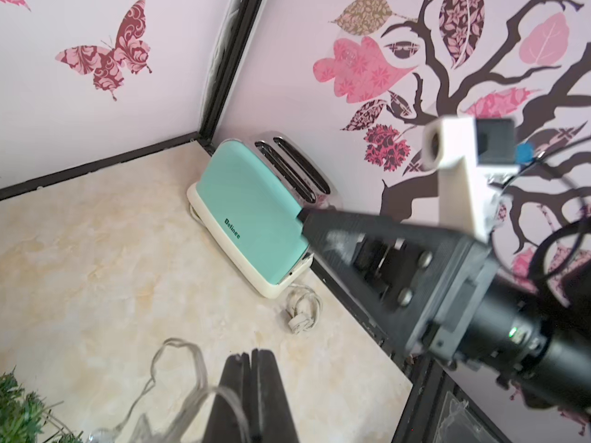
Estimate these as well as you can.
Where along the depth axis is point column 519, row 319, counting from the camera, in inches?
The distance between the lens and point column 519, row 319 is 8.5 inches.
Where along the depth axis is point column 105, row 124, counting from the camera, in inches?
The distance between the lens and point column 105, row 124 is 23.1 inches.
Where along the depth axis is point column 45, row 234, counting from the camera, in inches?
The distance between the lens and point column 45, row 234 is 18.1 inches.
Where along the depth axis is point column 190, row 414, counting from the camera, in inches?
The distance between the lens and point column 190, row 414 is 17.5 inches.
